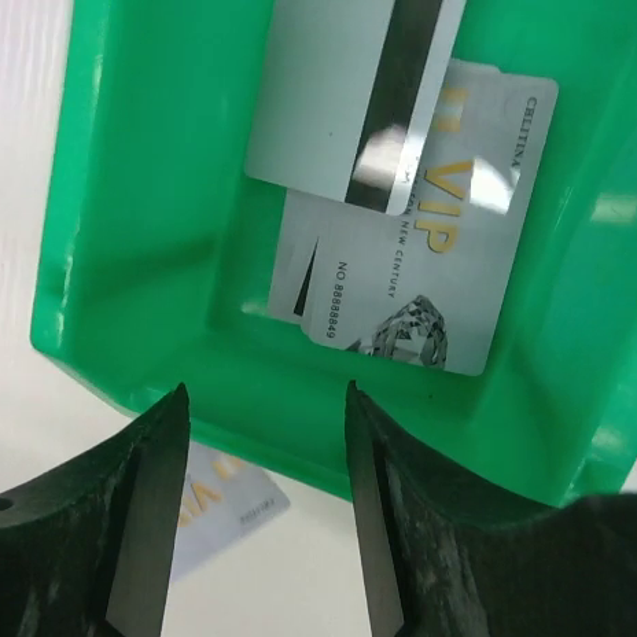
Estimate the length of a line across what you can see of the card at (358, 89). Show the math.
True size ≈ 5.2 cm
Edge pixels: (265, 65), (433, 109)
Size in the image = √((433 - 265)² + (109 - 65)²) = 174 px
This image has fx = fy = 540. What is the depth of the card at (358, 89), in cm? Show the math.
Distance = focal length · true size / size in the image = 540 · 5.2 / 174 = 16.1 cm
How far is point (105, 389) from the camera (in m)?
0.146
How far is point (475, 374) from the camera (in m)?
0.168
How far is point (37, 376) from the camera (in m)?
0.219
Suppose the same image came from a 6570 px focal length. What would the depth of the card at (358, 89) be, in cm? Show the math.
Distance = focal length · true size / size in the image = 6570 · 5.2 / 174 = 196.3 cm
